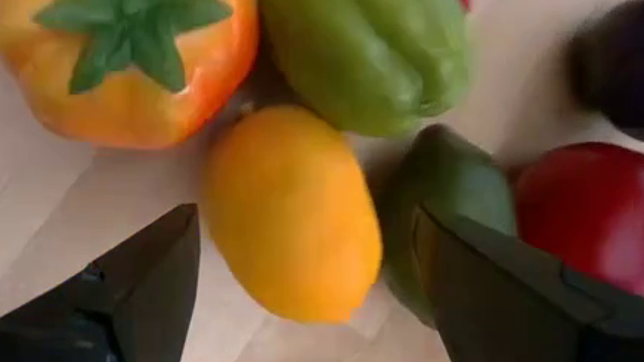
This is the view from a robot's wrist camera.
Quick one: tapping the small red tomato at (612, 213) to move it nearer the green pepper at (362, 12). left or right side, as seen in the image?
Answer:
Right.
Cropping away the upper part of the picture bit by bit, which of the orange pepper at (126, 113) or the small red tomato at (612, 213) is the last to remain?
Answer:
The small red tomato.
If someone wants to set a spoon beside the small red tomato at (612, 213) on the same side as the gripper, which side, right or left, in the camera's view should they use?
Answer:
Left.
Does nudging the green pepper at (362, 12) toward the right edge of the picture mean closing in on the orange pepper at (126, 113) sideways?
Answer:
No.
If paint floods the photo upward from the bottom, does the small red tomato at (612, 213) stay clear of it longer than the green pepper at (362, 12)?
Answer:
No.
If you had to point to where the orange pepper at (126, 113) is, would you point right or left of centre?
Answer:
Left.
